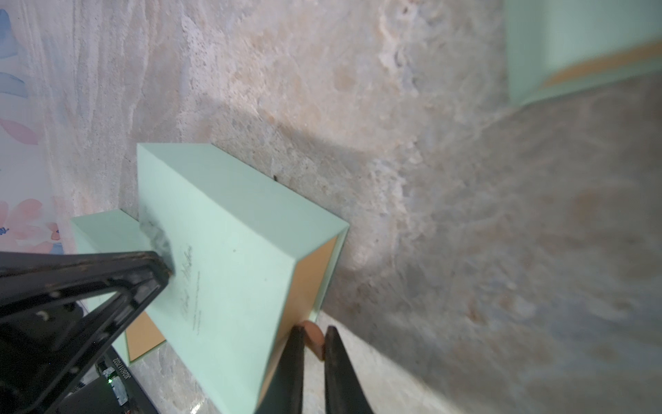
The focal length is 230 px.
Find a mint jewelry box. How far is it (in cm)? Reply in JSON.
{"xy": [222, 257], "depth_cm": 8.3}
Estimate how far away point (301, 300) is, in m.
0.084
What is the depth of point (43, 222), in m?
0.443
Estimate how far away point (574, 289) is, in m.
0.060
